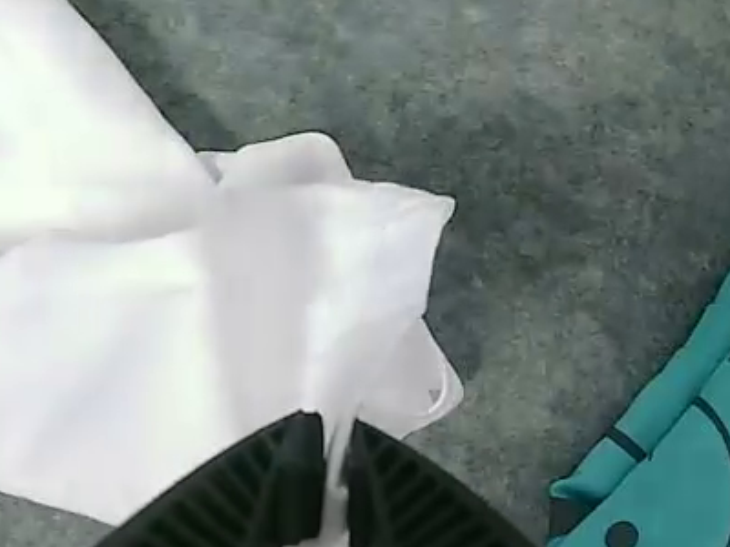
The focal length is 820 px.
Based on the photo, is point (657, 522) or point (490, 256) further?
point (490, 256)

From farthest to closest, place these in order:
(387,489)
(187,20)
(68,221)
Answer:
(187,20)
(68,221)
(387,489)

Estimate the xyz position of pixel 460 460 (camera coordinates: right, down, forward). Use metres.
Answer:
(0.034, 0.067, 0.291)

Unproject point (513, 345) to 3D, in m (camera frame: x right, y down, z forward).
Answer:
(0.053, 0.026, 0.293)

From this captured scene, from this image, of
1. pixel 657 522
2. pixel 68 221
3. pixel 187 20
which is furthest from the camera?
pixel 187 20

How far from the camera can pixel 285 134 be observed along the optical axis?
11.41 inches

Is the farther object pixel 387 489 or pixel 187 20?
pixel 187 20

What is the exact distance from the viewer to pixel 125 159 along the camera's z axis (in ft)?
0.775

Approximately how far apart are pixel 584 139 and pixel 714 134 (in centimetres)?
4.8

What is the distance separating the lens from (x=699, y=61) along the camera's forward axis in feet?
0.983

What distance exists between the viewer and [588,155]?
296 millimetres

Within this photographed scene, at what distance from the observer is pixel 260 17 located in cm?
28.9

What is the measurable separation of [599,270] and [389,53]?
10.8cm

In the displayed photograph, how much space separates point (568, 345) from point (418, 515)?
0.198 meters

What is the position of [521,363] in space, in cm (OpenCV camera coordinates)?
(5.6, 3.2, 29.3)

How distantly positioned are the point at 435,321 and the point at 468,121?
0.072m

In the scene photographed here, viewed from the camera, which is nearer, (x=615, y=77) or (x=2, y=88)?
(x=2, y=88)

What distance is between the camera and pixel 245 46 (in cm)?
28.9

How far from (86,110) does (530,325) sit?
162 mm

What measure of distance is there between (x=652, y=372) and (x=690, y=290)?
0.109 feet

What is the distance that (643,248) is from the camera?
0.974ft

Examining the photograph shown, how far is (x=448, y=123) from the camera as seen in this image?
29.3 centimetres

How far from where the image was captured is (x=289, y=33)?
29.0 cm
